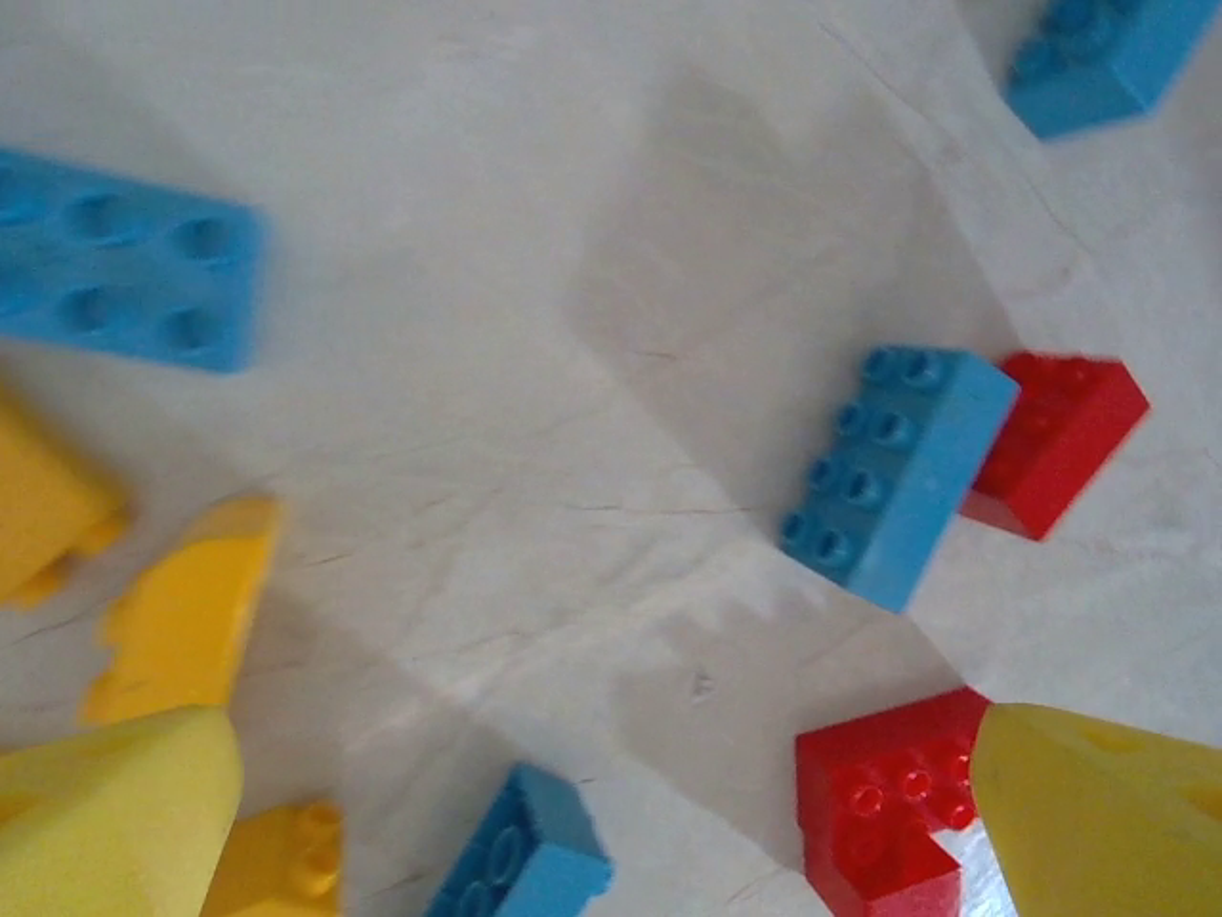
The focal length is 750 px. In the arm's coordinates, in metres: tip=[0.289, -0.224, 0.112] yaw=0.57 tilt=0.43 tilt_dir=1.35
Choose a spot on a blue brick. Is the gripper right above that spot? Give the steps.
Blue brick: pixel (520, 849)
Spot straight below the gripper: (482, 551)
Offset right in the picture ≈ 0.004 m
Offset up in the picture ≈ -0.068 m
Picture right, in the arm's axes = (cos(yaw), sin(yaw)) = (cos(0.57), sin(0.57)) = (0.842, 0.540)
Picture up, in the arm's axes = (-sin(yaw), cos(yaw)) = (-0.540, 0.842)
Move = offset right × picture right + offset up × picture up = 0.004 × (0.842, 0.540) + (-0.068) × (-0.540, 0.842) = (0.040, -0.055) m
New position = tip + move = (0.289, -0.224) + (0.040, -0.055) = (0.329, -0.279) m
Length of the move = √(0.040² + (-0.055)²) = 0.068 m
Lined up (within 0.02 m)? 0.068 ≥ 0.02, so no
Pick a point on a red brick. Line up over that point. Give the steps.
Red brick: pixel (883, 805)
Spot straight below the gripper: (482, 551)
Offset right in the picture ≈ 0.105 m
Offset up in the picture ≈ -0.078 m
Picture right, in the arm's axes = (cos(yaw), sin(yaw)) = (cos(0.57), sin(0.57)) = (0.842, 0.540)
Picture up, in the arm's axes = (-sin(yaw), cos(yaw)) = (-0.540, 0.842)
Move = offset right × picture right + offset up × picture up = 0.105 × (0.842, 0.540) + (-0.078) × (-0.540, 0.842) = (0.131, -0.009) m
New position = tip + move = (0.289, -0.224) + (0.131, -0.009) = (0.420, -0.233) m
Length of the move = √(0.131² + (-0.009)²) = 0.131 m
Already lined up (within 0.02 m)? 0.131 ≥ 0.02, so no
